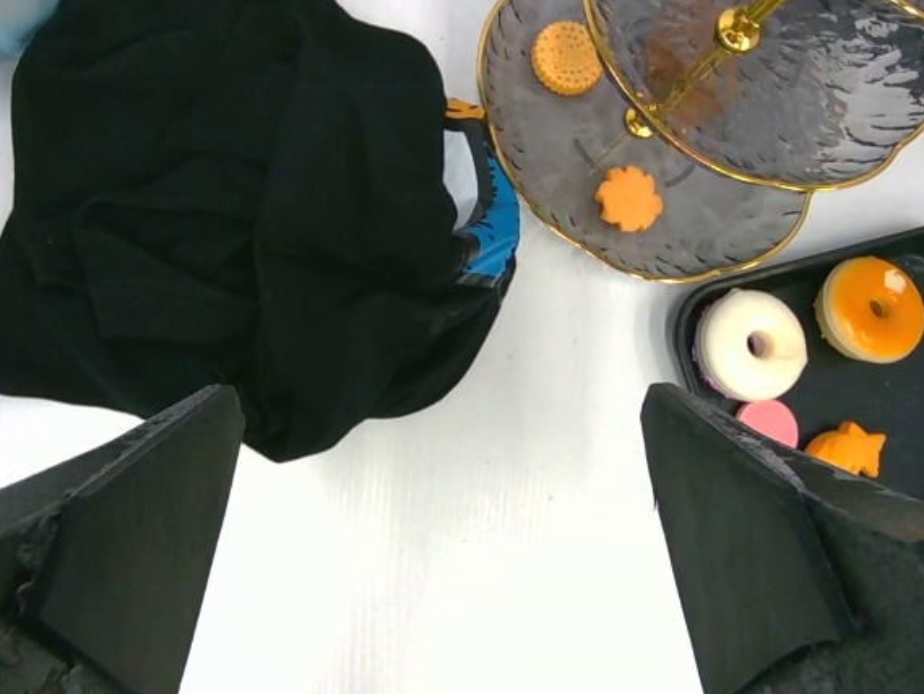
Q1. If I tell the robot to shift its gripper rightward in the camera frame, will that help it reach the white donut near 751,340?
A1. Yes.

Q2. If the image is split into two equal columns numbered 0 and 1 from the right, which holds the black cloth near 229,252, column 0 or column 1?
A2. Column 1.

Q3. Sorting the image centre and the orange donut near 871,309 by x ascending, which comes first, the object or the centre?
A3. The centre.

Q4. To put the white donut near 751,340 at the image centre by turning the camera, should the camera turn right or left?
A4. Right.

